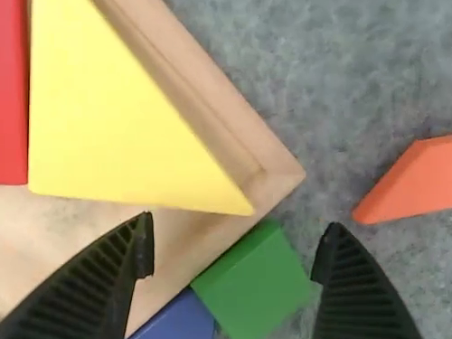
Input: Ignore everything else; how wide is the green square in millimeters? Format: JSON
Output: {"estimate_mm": 37}
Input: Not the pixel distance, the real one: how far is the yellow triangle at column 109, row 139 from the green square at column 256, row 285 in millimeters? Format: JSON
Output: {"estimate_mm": 74}
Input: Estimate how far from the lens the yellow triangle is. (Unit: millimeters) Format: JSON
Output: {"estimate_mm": 128}
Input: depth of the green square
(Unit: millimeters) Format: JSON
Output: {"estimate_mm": 147}
